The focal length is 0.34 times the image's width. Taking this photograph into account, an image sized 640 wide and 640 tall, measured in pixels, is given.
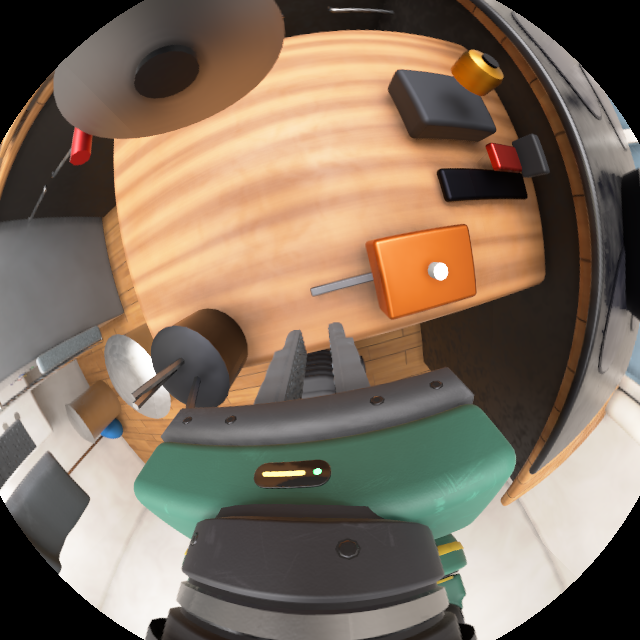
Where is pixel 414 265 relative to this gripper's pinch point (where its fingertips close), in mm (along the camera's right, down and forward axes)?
(91, -67, 4)

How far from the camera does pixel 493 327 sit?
0.472 m

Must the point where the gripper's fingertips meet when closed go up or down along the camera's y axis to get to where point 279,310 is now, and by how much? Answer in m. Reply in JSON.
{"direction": "up", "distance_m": 0.028}

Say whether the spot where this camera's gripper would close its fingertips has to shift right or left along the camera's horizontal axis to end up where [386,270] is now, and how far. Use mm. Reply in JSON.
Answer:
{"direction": "right", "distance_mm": 63}

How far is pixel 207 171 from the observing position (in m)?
0.200

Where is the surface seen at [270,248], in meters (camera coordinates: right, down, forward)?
(-0.055, -0.080, 0.232)

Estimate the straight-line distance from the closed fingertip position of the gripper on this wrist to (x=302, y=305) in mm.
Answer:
77

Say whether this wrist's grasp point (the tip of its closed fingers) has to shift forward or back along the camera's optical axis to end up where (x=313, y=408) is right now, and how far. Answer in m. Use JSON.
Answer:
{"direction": "back", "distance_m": 0.117}

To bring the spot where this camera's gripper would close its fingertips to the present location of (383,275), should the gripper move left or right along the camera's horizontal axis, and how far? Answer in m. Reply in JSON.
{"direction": "right", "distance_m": 0.060}

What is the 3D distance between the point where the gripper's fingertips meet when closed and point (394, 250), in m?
0.106

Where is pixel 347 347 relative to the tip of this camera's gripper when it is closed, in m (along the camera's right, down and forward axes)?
(0.019, 0.000, -0.055)

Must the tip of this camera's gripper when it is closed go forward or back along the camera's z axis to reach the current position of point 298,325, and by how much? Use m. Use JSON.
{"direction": "forward", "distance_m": 0.075}

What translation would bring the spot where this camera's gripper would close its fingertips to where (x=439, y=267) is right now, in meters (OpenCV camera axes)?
(0.111, -0.064, -0.010)

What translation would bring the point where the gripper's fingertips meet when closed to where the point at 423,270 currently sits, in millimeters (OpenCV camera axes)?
(101, -64, 5)

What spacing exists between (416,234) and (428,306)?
7.2 cm

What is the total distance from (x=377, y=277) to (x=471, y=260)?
0.346ft

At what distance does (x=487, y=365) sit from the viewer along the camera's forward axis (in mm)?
526

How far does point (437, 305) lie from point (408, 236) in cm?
7.5

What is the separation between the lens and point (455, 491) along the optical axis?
0.030 meters

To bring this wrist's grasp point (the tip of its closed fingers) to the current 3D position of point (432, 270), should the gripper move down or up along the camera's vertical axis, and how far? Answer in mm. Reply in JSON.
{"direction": "up", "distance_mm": 61}
